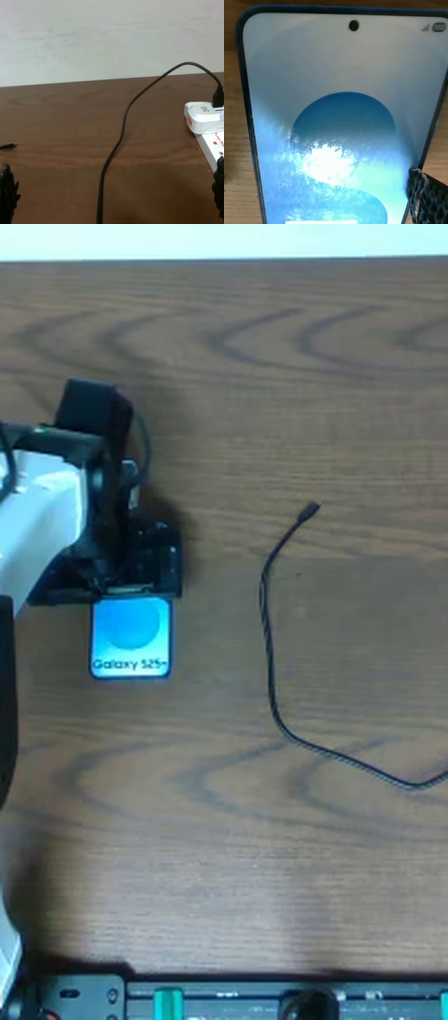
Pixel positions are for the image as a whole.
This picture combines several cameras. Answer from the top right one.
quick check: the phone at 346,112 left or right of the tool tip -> Right.
